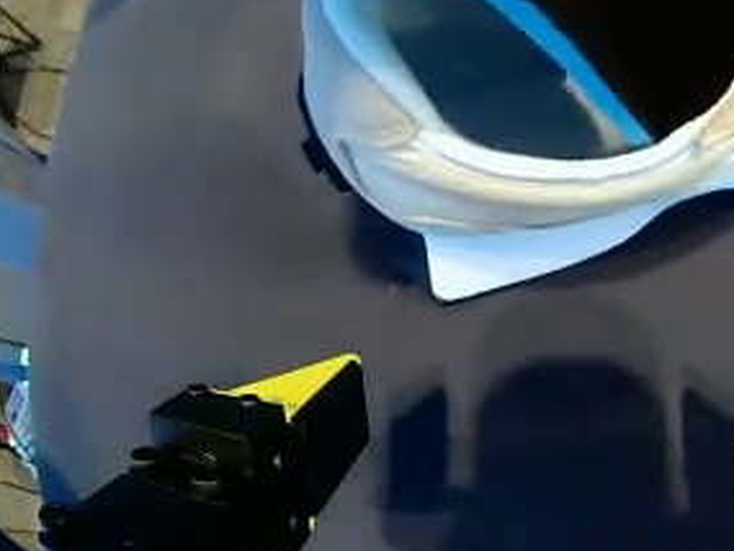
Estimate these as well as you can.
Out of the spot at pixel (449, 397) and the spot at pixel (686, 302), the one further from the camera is the spot at pixel (449, 397).
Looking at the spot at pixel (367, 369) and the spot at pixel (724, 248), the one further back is the spot at pixel (367, 369).
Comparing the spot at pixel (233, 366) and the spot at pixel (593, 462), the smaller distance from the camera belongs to the spot at pixel (593, 462).
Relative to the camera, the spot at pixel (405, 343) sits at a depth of 20.3 centimeters.
